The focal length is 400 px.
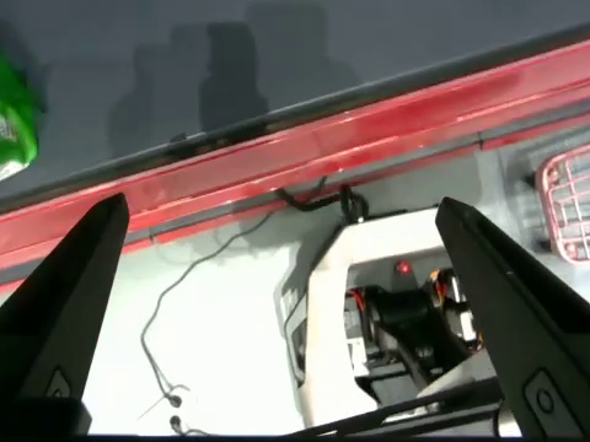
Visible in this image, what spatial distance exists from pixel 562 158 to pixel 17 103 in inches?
51.48

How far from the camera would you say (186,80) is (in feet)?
0.694

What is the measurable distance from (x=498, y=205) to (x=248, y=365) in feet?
2.865

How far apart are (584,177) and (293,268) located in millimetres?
839

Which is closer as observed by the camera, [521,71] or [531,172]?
[521,71]

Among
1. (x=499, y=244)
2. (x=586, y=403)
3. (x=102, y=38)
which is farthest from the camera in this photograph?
(x=102, y=38)

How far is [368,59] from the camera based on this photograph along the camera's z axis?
219mm

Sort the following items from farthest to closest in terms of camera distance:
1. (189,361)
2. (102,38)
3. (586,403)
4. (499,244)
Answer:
(189,361) → (102,38) → (499,244) → (586,403)

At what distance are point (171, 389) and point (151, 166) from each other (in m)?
1.128

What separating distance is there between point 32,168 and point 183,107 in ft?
0.297

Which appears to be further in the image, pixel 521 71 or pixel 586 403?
pixel 521 71

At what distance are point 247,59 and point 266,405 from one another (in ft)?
3.887

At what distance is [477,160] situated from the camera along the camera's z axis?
1.199 m

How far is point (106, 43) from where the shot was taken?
0.208 meters

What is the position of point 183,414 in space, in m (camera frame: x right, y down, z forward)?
(-0.341, 0.589, 1.173)

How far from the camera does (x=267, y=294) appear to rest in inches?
46.42

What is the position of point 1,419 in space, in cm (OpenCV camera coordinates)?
(-4.6, 3.1, 5.7)

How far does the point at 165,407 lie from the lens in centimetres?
116.5

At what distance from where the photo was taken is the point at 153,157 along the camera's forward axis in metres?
0.213

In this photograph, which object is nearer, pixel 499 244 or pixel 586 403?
pixel 586 403

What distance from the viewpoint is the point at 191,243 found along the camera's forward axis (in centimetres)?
114.8

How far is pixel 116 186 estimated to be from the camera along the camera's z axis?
215 mm

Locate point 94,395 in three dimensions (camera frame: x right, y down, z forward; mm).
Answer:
(-605, 527, 1131)
